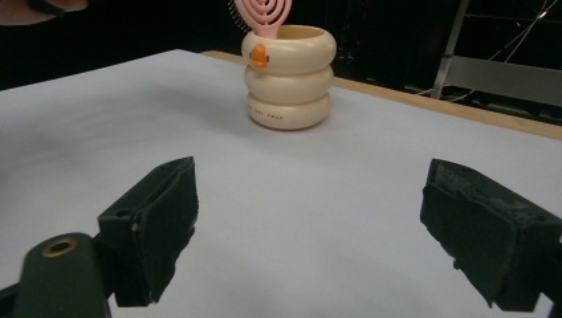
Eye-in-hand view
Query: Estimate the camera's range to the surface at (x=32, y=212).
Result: Approximately 225mm
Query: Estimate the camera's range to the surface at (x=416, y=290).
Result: Approximately 171mm
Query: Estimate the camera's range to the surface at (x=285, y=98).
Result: Approximately 304mm
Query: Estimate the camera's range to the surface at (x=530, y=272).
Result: Approximately 63mm
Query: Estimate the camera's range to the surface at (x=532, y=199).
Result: Approximately 235mm
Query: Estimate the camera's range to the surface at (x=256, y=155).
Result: Approximately 291mm
